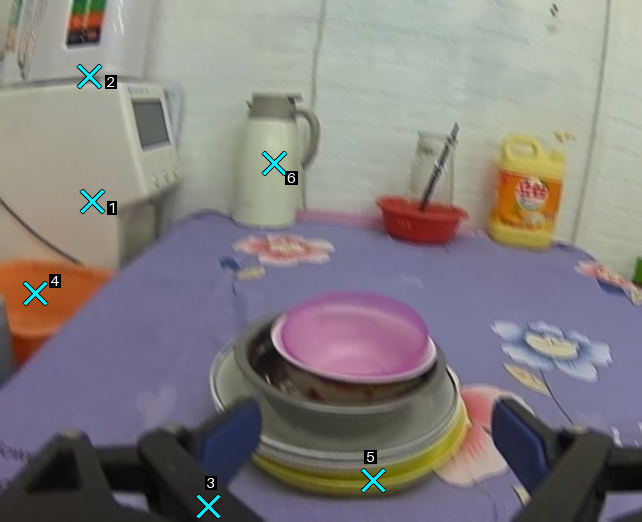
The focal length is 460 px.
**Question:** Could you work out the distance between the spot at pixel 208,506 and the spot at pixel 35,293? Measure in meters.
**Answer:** 0.906 m

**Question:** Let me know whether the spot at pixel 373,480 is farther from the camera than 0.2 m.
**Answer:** yes

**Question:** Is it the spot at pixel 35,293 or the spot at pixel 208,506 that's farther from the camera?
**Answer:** the spot at pixel 35,293

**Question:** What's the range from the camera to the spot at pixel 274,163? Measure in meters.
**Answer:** 0.849 m

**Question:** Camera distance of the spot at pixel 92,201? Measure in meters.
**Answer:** 0.766 m

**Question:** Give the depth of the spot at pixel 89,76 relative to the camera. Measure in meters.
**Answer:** 0.721 m

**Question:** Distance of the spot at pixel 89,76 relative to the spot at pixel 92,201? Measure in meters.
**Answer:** 0.228 m

